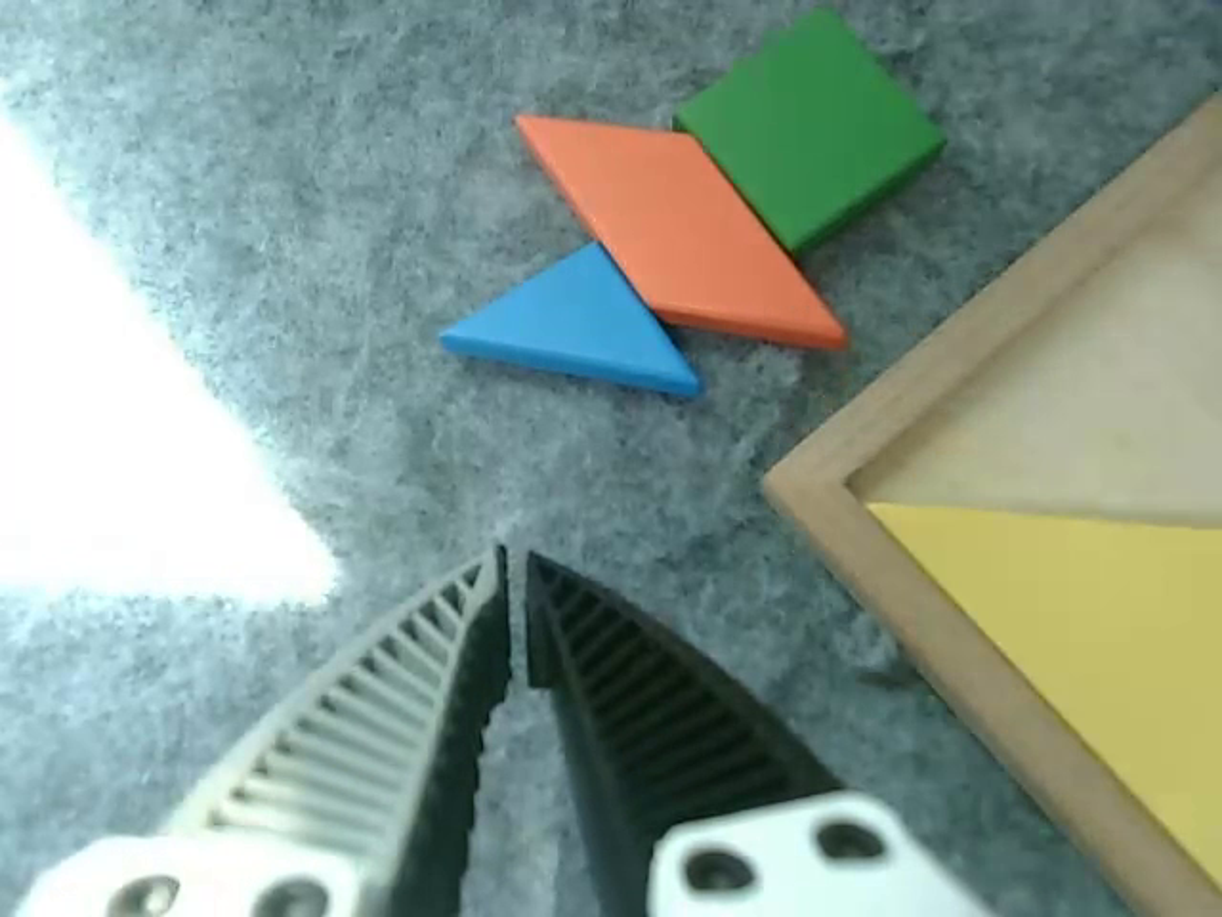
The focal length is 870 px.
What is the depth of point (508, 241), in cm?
15.1
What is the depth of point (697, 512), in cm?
13.9
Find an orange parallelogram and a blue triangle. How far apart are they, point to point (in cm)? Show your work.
Orange parallelogram: pixel (678, 230), depth ~ 14.2 cm
Blue triangle: pixel (573, 325), depth ~ 13.8 cm
Difference across the image ~ 2.4 cm
Depth difference = 14.2 - 13.8 = 0.4 cm
Straight-line distance = sqrt(difference across the image**2 + depth difference**2) = sqrt(2.4**2 + 0.4**2) = 2.4 cm
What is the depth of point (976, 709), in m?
0.13
